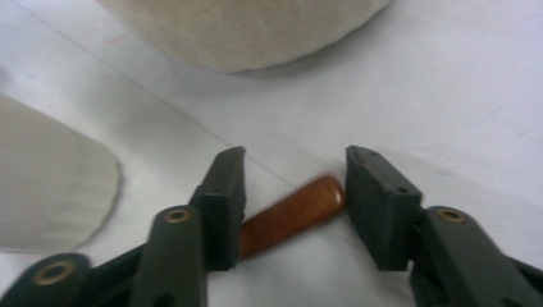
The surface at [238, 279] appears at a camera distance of 0.112 metres.
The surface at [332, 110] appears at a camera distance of 0.127 metres.
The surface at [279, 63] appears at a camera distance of 0.129 metres.
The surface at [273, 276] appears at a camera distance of 0.108 metres.
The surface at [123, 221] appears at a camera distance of 0.141 metres.
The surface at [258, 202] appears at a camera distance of 0.122 metres.
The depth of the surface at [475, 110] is 0.107 metres.
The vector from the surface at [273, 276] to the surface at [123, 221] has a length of 0.084 metres.
